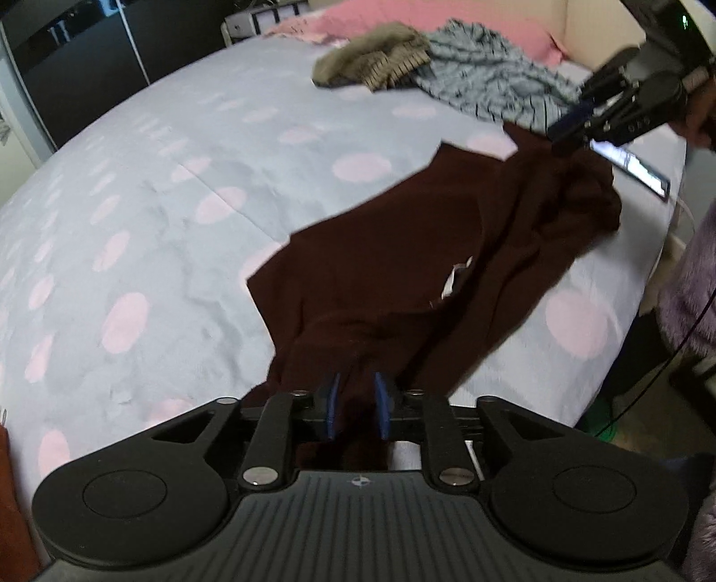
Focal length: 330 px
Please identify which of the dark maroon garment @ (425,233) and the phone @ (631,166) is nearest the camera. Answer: The dark maroon garment
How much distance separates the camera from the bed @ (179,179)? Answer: Roughly 44.4 cm
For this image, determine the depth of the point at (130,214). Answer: Roughly 41.4 cm
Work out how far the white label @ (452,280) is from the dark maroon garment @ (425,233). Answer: Roughly 6.5 cm
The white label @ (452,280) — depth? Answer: Roughly 25.7 cm
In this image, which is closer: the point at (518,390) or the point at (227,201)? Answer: The point at (518,390)
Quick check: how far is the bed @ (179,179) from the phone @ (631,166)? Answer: Roughly 70.7 cm
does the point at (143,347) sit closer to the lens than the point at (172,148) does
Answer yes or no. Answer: Yes
